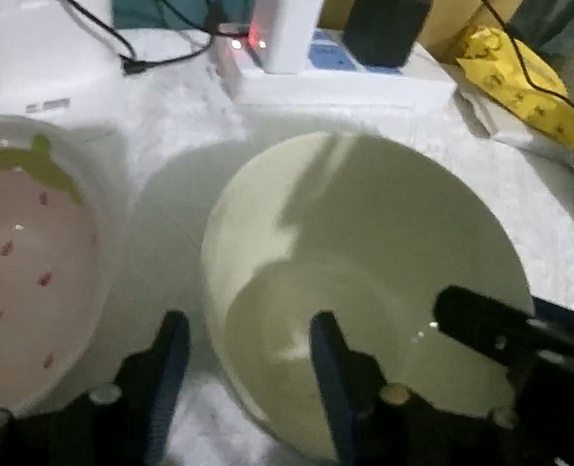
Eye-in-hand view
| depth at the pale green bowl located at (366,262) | 175 millimeters |
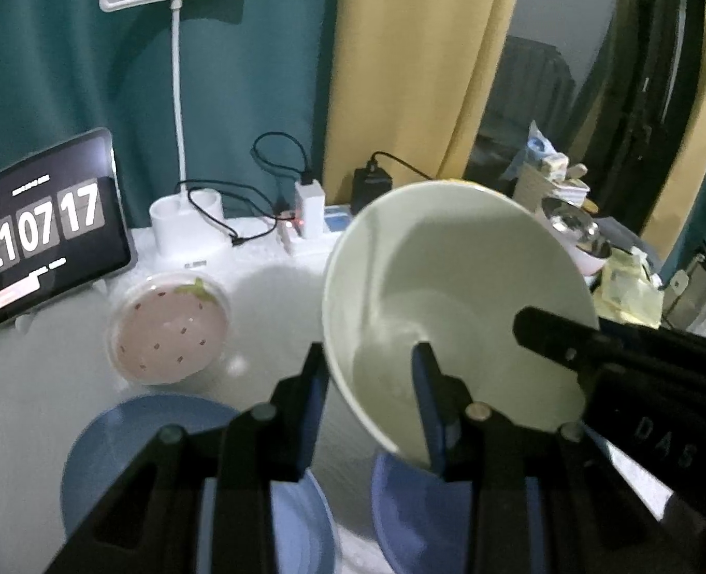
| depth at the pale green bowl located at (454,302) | 171 millimeters |
